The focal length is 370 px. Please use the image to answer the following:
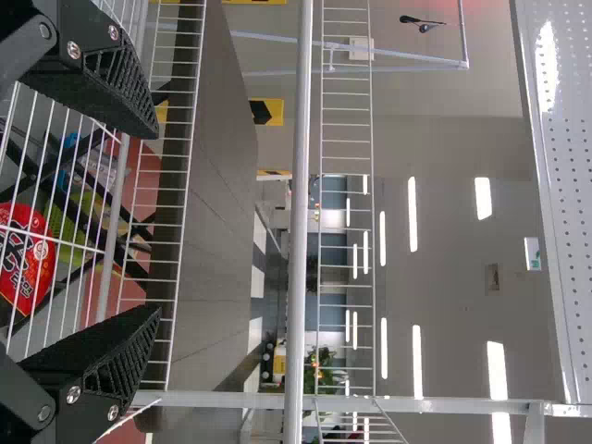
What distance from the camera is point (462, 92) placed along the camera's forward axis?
5.456 feet

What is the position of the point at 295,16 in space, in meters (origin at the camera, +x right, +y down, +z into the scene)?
(-0.022, -1.004, 1.779)

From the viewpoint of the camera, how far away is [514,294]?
2.351 meters

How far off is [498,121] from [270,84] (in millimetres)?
1071

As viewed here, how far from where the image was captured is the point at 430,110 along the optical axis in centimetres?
164.9

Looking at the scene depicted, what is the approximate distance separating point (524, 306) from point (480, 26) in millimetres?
1710

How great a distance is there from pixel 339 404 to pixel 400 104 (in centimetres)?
147.8

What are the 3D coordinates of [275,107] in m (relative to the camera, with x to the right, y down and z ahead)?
(-0.116, -0.522, 1.692)

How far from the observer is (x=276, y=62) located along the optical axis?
1.732m

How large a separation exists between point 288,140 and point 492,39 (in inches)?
42.92

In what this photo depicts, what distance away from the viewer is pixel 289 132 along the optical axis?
1.840 meters

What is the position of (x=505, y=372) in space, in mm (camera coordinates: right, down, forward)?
(1280, 954, 2250)

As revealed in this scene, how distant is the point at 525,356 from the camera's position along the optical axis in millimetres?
2262

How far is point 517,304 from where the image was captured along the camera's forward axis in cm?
233.6

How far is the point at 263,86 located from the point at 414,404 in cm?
154.8

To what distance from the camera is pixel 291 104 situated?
1694 mm

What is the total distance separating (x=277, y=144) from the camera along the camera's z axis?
1.978m
